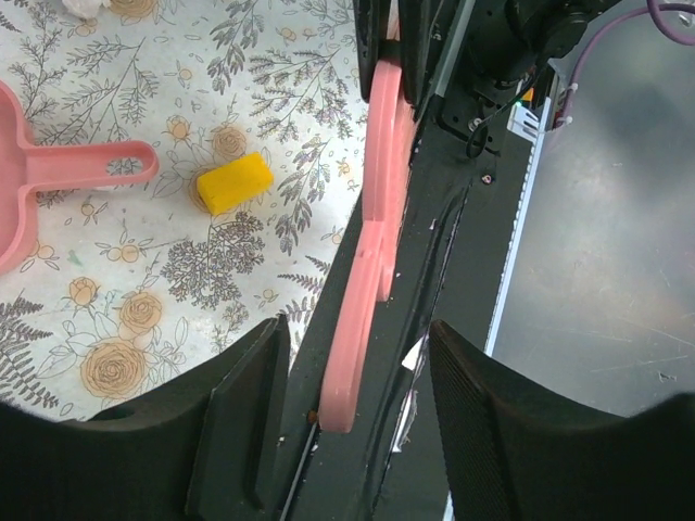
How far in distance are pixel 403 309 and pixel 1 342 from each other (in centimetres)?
28.4

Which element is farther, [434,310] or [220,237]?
[434,310]

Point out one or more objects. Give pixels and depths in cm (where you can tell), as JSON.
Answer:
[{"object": "white scrap", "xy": [80, 7]}, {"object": "small yellow block", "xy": [235, 182], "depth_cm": 34.6}]

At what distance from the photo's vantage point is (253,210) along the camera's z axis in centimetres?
37.3

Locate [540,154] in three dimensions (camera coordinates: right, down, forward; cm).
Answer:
(20.1, -11.0, 47.9)

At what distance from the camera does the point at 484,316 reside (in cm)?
41.7

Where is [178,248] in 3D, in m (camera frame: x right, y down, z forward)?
(-0.124, -0.009, 0.349)

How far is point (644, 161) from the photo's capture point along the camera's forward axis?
53.3 cm

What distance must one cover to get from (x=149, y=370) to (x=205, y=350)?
0.039 m

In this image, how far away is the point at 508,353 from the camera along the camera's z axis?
417 millimetres

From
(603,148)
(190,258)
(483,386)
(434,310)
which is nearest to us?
(483,386)

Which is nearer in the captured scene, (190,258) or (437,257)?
(190,258)

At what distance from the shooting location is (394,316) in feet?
1.283

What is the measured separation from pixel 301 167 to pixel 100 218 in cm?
15.6

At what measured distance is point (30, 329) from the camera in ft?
1.010

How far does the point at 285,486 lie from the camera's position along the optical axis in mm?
338

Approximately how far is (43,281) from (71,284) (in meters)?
0.016

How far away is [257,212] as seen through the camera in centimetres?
37.3
